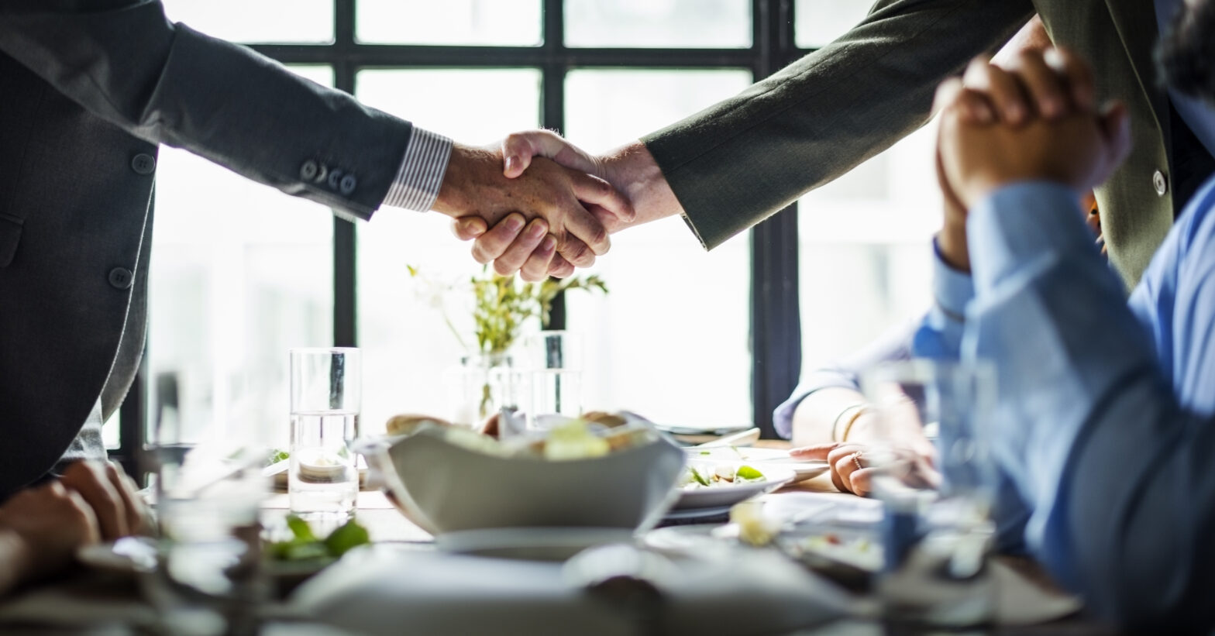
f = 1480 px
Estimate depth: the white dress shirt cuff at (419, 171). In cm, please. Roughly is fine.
I'd estimate 149cm.
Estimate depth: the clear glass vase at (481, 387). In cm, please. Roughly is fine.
I'd estimate 153cm.
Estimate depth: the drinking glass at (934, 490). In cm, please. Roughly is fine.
I'd estimate 74cm.
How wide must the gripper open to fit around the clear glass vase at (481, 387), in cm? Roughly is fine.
I'd say 7cm.
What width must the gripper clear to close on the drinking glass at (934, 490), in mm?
Approximately 59mm.
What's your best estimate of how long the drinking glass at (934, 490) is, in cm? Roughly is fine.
I'd say 13cm.
